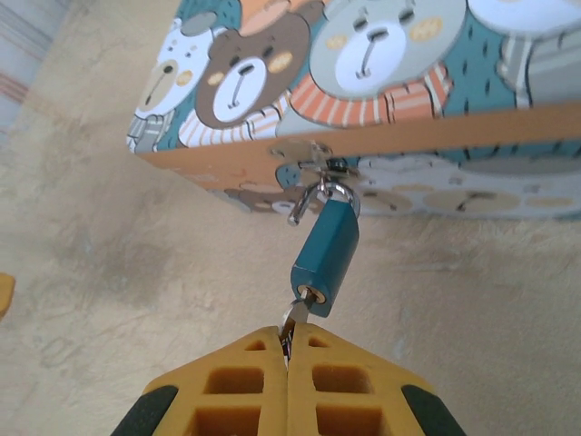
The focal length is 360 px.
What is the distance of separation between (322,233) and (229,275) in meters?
0.105

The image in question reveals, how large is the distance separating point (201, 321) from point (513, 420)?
14.3 cm

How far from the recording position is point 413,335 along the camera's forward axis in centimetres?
13.4

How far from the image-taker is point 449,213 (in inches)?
5.44

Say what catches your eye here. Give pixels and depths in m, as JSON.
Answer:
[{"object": "key", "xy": [294, 317], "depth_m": 0.092}, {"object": "small teal padlock", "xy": [326, 257], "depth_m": 0.096}]

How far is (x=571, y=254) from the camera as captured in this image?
0.384 feet

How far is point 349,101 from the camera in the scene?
95mm

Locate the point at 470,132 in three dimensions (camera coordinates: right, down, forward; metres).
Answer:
(0.043, -0.020, 0.084)

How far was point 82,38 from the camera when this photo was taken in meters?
0.493

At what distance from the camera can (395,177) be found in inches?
4.59

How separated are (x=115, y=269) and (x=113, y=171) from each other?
97mm

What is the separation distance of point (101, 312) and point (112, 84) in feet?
0.829

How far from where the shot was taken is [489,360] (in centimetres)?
11.9

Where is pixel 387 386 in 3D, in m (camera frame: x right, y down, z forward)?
(0.018, 0.031, 0.064)

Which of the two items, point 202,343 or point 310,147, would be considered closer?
point 310,147

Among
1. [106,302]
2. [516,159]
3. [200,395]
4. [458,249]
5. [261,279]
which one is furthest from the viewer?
[106,302]

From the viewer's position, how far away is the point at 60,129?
1.347ft
